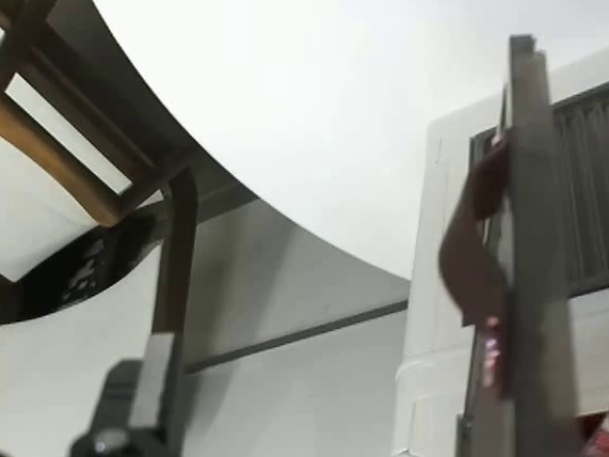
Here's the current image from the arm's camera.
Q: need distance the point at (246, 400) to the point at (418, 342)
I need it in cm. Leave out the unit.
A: 64.8
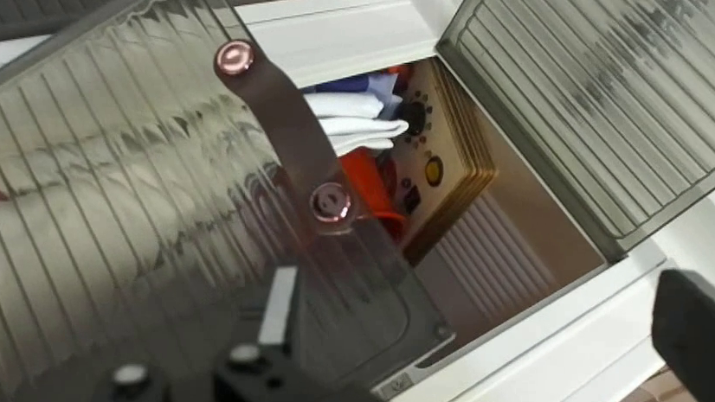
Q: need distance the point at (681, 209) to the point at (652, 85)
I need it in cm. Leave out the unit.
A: 7.7
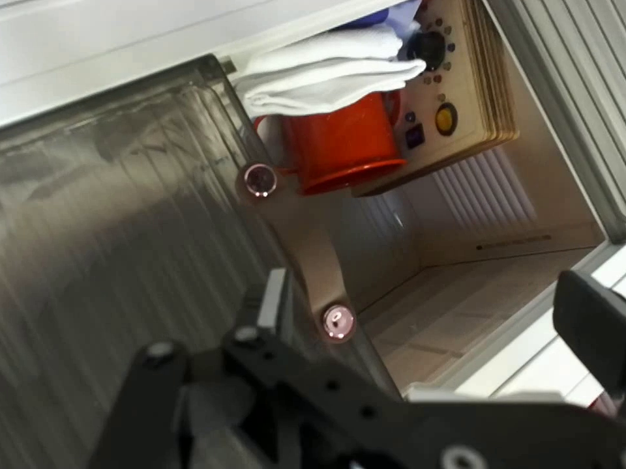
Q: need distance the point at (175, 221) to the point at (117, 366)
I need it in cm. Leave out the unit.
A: 7.0
